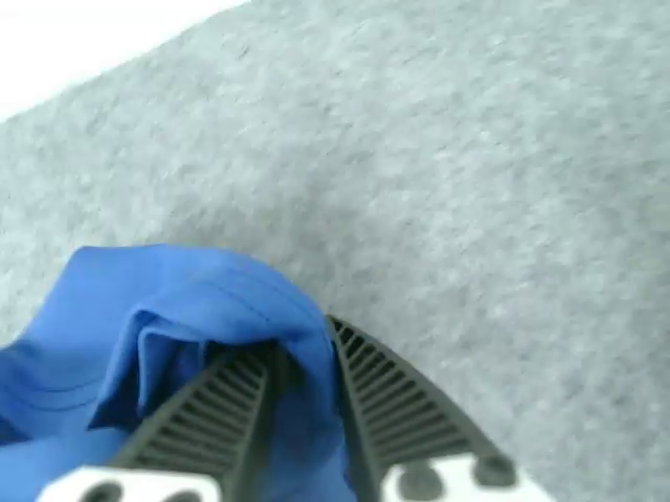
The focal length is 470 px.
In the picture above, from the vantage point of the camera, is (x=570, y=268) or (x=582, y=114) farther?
(x=582, y=114)

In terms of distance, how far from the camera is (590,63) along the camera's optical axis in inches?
12.19

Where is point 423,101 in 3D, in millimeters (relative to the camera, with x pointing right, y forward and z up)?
(56, 293, 93)

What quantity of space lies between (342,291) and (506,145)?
134mm

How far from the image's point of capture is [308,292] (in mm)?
240

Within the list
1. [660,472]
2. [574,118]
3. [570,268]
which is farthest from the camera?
[574,118]

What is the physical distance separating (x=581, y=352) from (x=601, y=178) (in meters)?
0.106

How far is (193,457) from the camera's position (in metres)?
0.082

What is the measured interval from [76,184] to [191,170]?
0.062 m

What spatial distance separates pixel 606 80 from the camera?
0.304 m

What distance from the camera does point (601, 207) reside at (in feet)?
0.864

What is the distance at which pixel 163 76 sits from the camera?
297mm

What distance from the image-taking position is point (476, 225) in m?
0.258

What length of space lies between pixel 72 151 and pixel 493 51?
26.8 centimetres

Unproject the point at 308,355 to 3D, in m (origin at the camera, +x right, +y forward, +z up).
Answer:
(-0.006, 0.120, -0.026)

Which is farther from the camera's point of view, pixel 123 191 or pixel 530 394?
pixel 123 191

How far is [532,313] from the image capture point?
23.8cm

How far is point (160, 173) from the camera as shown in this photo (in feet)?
0.878

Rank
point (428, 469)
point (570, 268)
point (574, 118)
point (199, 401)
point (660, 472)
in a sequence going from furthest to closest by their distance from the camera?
point (574, 118) > point (570, 268) > point (660, 472) > point (199, 401) > point (428, 469)

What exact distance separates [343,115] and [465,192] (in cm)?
8.7

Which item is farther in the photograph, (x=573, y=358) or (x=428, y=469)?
(x=573, y=358)

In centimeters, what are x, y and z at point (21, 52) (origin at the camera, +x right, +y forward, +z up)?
(-17.6, 26.6, 11.2)

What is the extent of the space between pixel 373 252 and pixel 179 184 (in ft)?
0.376
